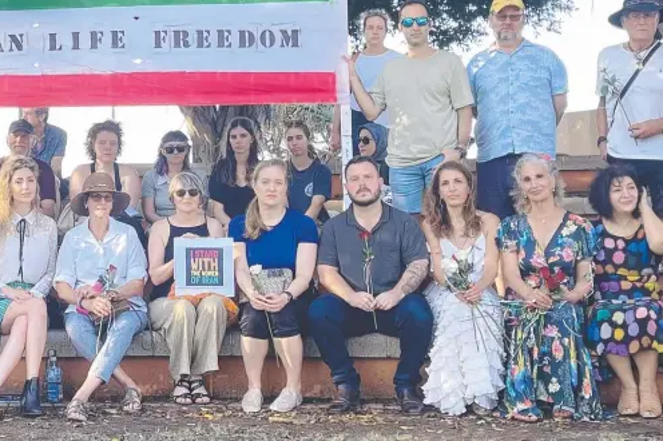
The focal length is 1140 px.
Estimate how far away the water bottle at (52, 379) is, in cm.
685.9
